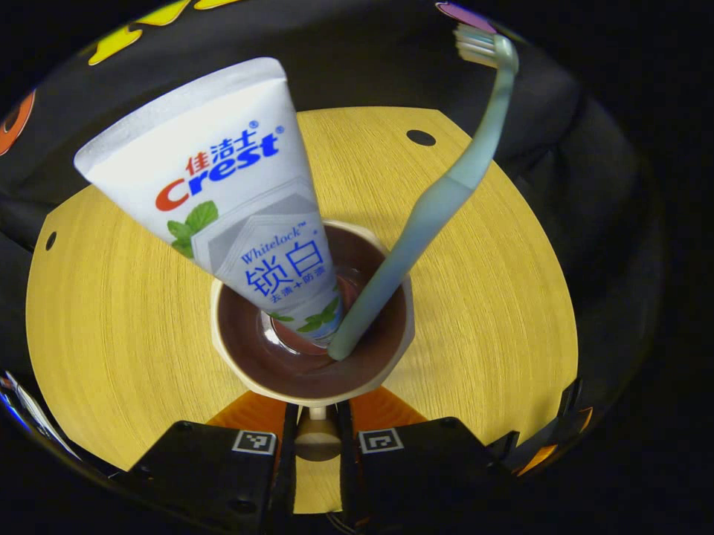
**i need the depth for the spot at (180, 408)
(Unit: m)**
It's 0.183 m away.

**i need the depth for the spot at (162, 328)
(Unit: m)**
It's 0.221 m away.

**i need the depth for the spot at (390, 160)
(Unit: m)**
It's 0.362 m away.

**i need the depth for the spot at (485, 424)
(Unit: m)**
It's 0.215 m away.

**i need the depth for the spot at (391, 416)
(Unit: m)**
It's 0.075 m away.

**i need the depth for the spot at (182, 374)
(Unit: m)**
It's 0.203 m away.

